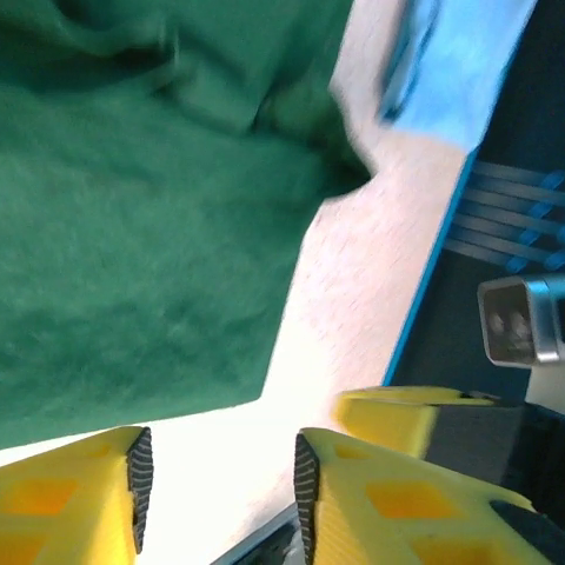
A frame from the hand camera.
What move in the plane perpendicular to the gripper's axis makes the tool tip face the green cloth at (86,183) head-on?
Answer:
Left: 0.058 meters / up: 0.022 meters.
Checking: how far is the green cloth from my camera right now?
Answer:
0.194 meters.
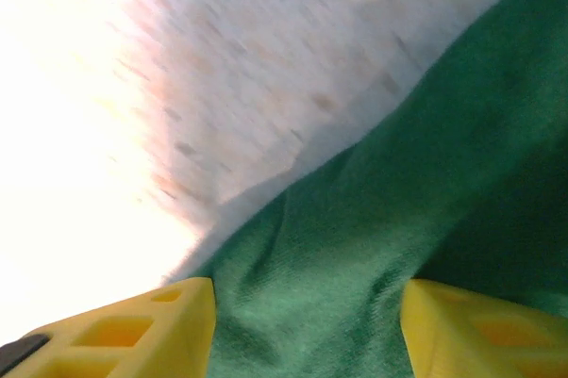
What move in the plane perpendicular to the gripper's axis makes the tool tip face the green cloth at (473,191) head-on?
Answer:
Right: 0.035 meters / up: 0.031 meters.
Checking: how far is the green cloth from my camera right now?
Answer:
0.079 meters.
